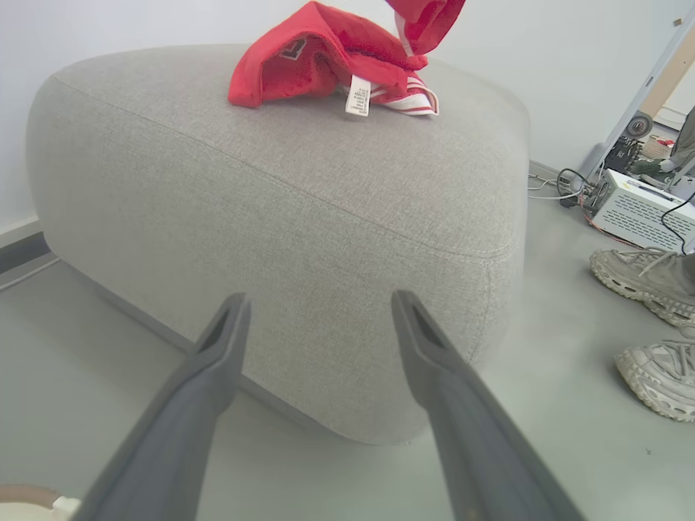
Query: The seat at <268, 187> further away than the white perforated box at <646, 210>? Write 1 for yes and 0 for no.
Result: 0
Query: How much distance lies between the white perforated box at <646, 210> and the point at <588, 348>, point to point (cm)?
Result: about 72.2 centimeters
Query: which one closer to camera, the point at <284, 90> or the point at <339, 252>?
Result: the point at <339, 252>
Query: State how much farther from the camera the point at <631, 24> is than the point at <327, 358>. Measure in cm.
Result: about 87.4 centimeters
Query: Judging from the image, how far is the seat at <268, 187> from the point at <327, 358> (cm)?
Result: about 15.7 centimeters
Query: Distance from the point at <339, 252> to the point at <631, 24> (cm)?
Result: about 152.9 centimeters
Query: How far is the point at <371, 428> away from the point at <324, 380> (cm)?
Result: about 7.2 centimeters
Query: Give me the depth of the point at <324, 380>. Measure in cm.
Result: about 32.9 centimeters
